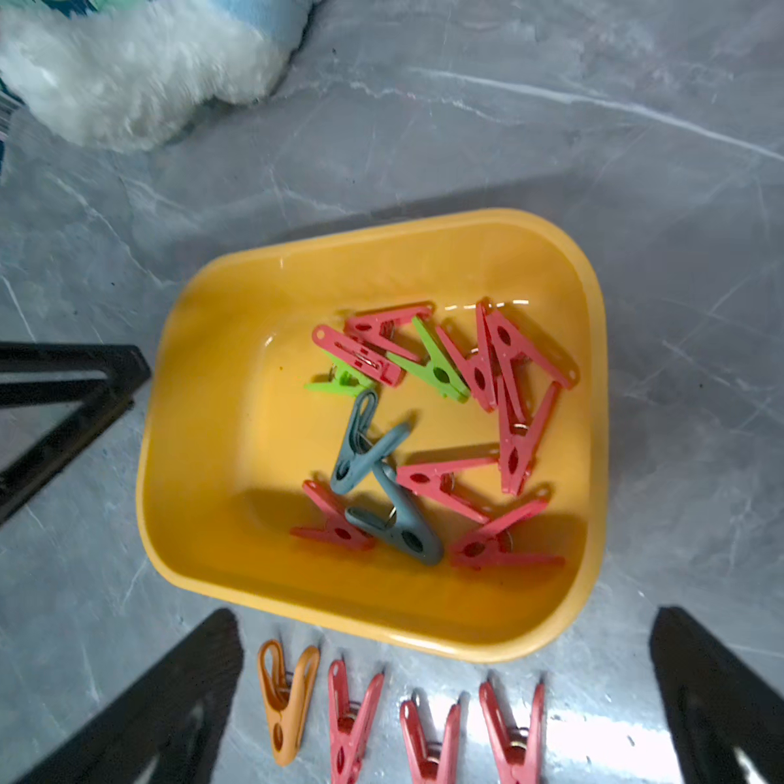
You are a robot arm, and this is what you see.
### To find the yellow box near (244, 434) in a copy of this photo flipped top-to-bottom, should you look on the right or left?
left

### From the camera's view, which side of the gripper is the red clothespin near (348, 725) not on, left or right?
right

### To get the yellow box near (244, 434) more centred, should the arm rotate the camera a bit right?
no

